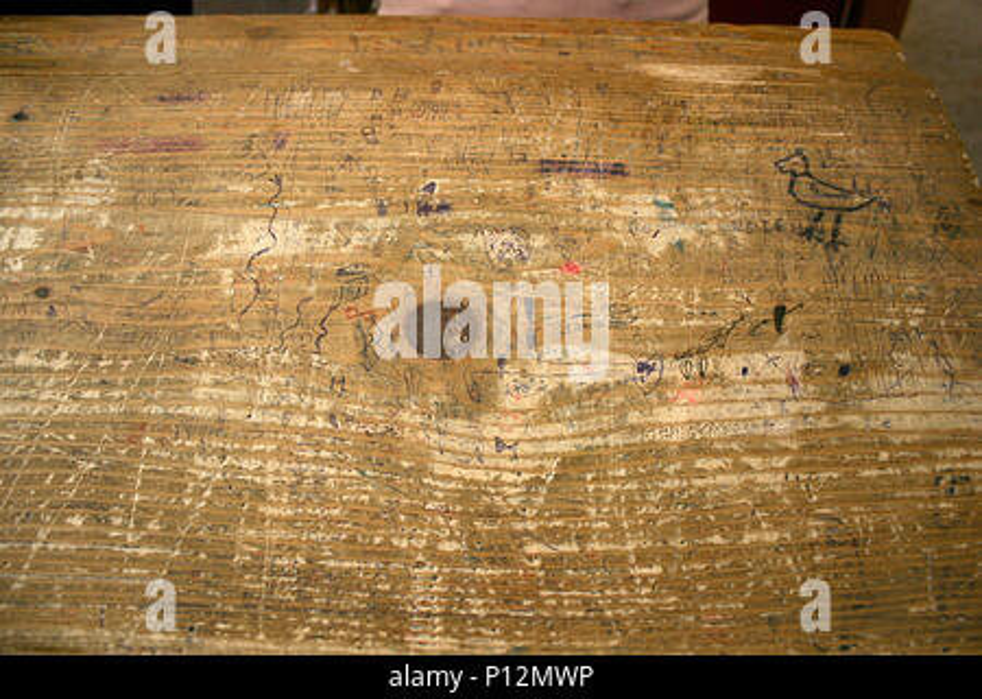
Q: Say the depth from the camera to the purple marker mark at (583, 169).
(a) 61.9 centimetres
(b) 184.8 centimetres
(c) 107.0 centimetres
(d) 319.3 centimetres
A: a
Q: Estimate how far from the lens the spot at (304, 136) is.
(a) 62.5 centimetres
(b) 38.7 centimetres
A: a
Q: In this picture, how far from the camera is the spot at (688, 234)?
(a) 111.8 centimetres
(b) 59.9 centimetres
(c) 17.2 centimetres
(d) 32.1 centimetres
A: b
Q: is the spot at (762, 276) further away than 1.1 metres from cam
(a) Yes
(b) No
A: b
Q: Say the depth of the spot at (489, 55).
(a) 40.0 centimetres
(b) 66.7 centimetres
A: b
